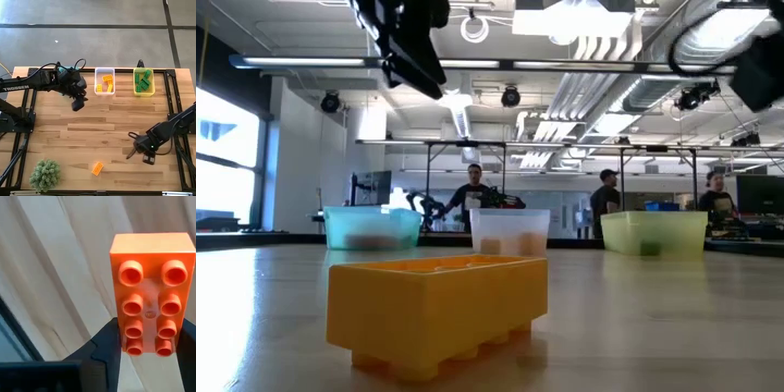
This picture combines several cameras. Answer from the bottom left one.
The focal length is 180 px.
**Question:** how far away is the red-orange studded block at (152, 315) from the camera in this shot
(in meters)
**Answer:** Along the camera's viewing axis, the red-orange studded block at (152, 315) is 0.079 m out.

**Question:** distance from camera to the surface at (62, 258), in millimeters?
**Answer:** From the lens, the surface at (62, 258) is about 177 mm away.

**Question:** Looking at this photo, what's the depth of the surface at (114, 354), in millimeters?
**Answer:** The distance from the camera to the surface at (114, 354) is 77 mm.

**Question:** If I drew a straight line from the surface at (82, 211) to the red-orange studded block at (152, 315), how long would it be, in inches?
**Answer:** The vector from the surface at (82, 211) to the red-orange studded block at (152, 315) has a length of 4.3 in.

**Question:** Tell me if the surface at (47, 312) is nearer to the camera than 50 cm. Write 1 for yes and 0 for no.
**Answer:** 1

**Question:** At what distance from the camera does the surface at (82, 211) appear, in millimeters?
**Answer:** The range from the camera to the surface at (82, 211) is 148 mm.

